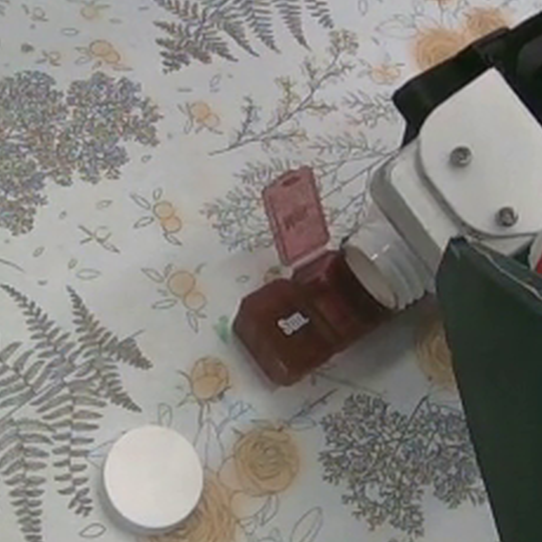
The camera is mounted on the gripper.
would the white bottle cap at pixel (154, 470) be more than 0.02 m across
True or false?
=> True.
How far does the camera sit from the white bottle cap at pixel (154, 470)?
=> 0.352 m, roughly.
